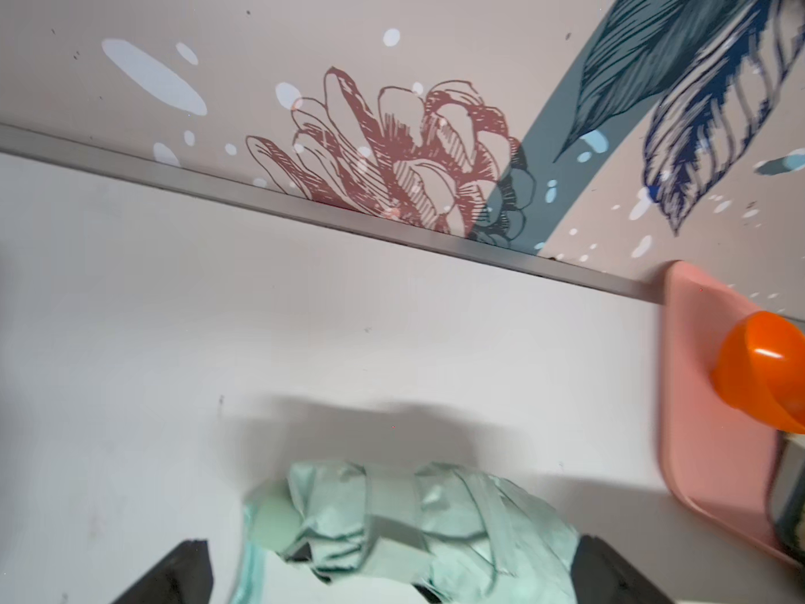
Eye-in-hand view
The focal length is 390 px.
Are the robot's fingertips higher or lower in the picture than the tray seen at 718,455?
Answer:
The robot's fingertips are lower in the picture.
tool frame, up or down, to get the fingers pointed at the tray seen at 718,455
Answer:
It's down in the gripper's frame.
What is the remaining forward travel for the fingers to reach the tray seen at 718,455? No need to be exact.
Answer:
Still 22 cm.
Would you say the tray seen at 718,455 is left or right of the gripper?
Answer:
Right, no doubt.
